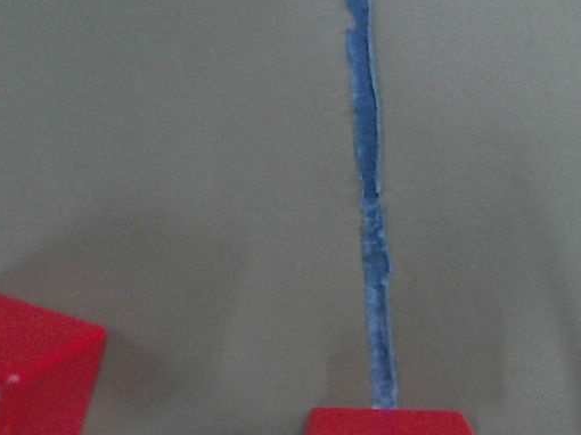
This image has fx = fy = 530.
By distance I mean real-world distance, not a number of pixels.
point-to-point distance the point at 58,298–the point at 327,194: 0.099 metres
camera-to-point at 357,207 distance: 0.174 metres
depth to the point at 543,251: 0.169 metres
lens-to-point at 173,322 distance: 0.183 metres
